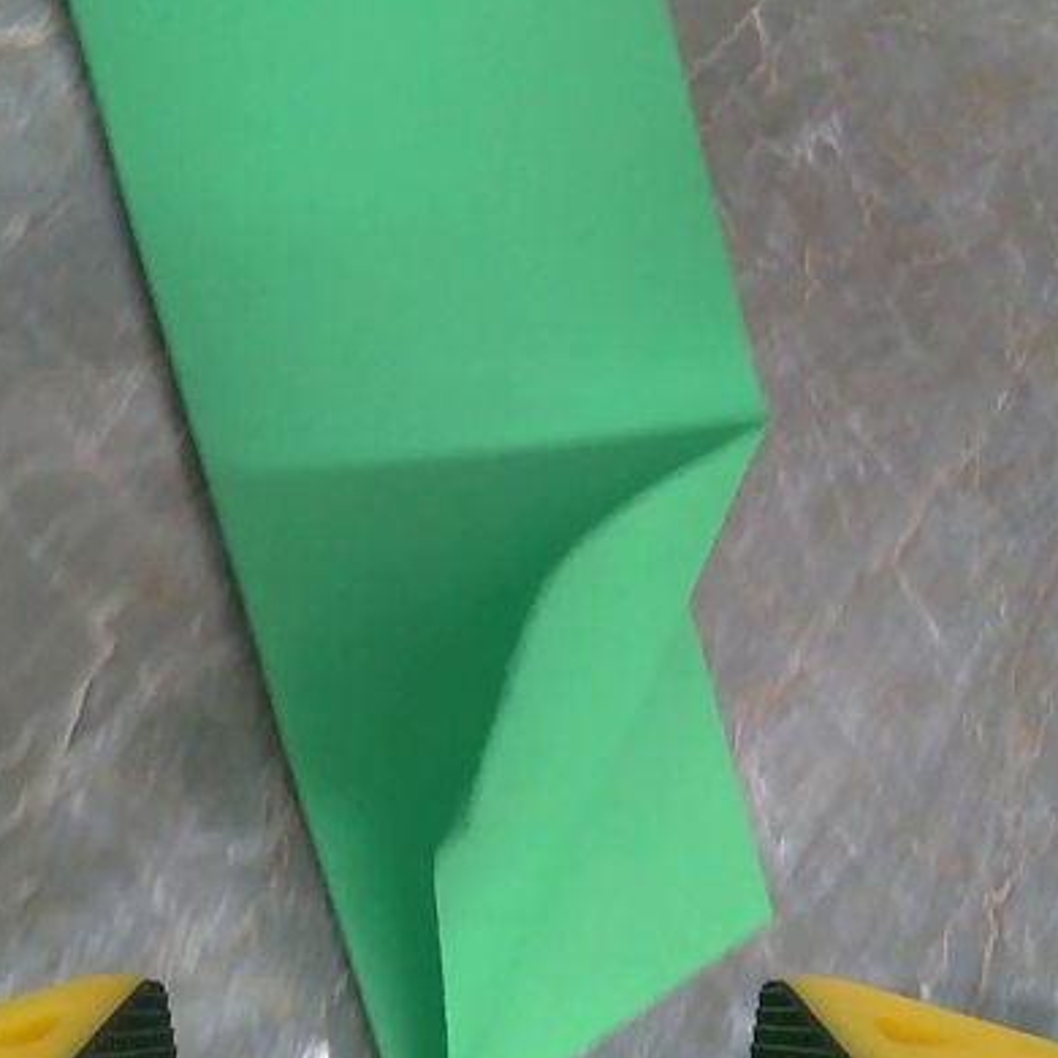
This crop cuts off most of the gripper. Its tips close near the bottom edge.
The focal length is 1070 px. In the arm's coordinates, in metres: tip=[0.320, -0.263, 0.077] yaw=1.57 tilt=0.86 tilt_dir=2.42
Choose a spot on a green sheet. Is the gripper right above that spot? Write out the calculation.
Green sheet: at (421, 207)
Spot straight below the gripper: (175, 943)
Error right in the picture ≈ 0.037 m
Error up in the picture ≈ 0.118 m
Picture right, in the arm's axes = (cos(yaw), sin(yaw)) = (cos(1.57), sin(1.57)) = (0.001, 1.000)
Picture up, in the arm's axes = (-sin(yaw), cos(yaw)) = (-1.000, 0.001)
Move = error right × picture right + error up × picture up = 0.037 × (0.001, 1.000) + 0.118 × (-1.000, 0.001) = (-0.118, 0.037) m
Goal = tip + move = (0.320, -0.263) + (-0.118, 0.037) = (0.202, -0.226) m
Distance to move = √((-0.118)² + 0.037²) = 0.124 m
Lined up (within 0.02 m)? 0.124 ≥ 0.02, so no
